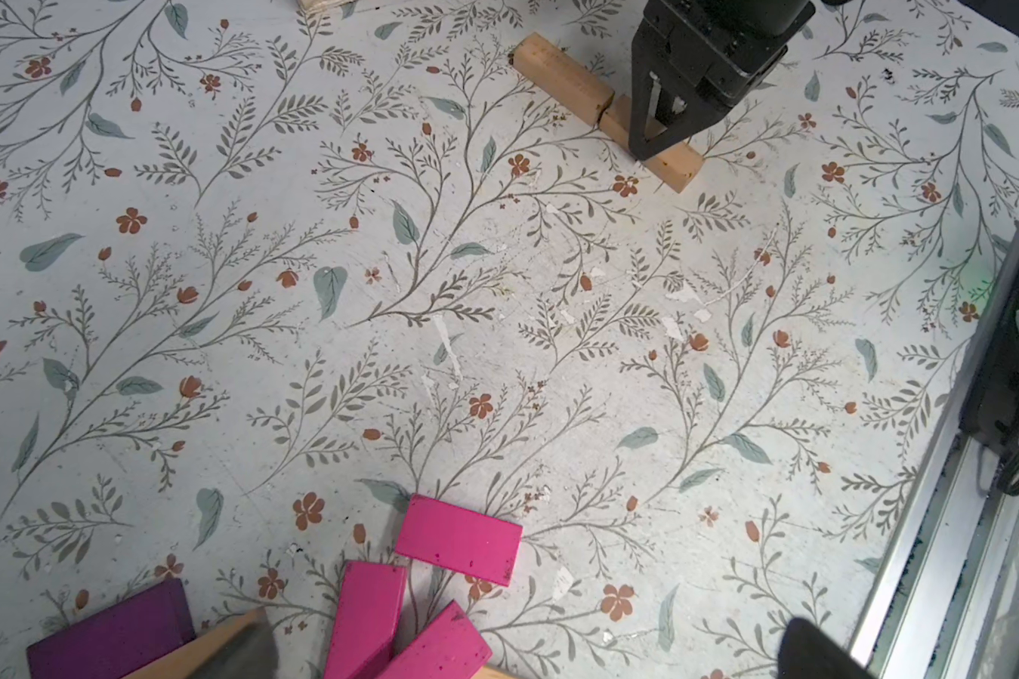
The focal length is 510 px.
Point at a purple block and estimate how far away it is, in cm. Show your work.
Location: (128, 634)
Edge pixels: (93, 615), (123, 676)
Span in the image = sqrt((123 - 93)^2 + (676 - 615)^2) = 68 px
Physical span: about 2.9 cm
Depth = focal length * physical span / span in the image = 510 * 2.9 / 68 = 21.8 cm
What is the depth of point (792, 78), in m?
0.404
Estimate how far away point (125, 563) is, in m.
0.249
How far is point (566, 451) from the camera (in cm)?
29.0
